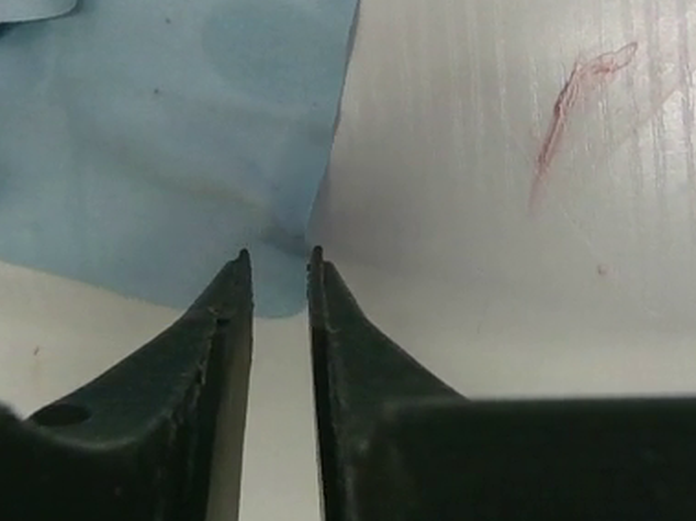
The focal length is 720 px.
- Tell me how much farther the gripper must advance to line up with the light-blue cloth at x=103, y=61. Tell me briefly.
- Roughly 4.0 cm ahead of the tips.
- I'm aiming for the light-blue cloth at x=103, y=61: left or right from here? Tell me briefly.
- Confirmed: left.
